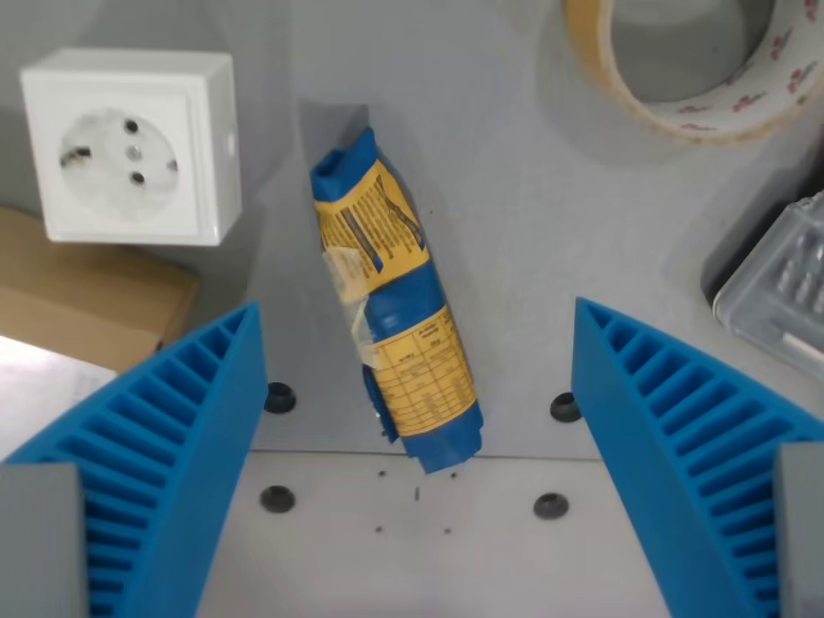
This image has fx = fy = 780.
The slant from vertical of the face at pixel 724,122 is 4°.
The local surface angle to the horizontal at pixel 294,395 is 0°.
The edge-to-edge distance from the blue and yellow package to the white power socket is 0.030m.
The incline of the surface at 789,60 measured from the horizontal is 90°.
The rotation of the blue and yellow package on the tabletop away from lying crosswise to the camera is 72°.
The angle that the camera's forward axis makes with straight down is 26°.
